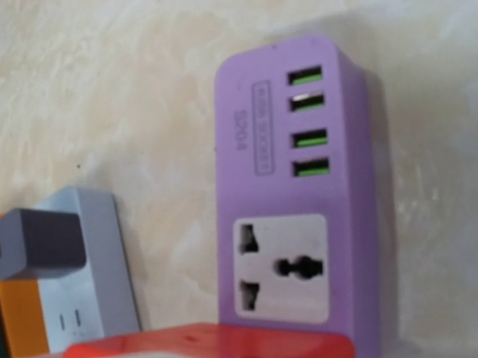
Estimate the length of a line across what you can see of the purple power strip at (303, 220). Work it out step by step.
True size ≈ 5.6 cm
Edges: (218, 222), (376, 219)
Size in pixels = √((376 - 218)² + (222 - 219)²) = 158 px
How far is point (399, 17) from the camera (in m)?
0.15
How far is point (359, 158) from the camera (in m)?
0.14
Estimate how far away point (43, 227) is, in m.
0.18
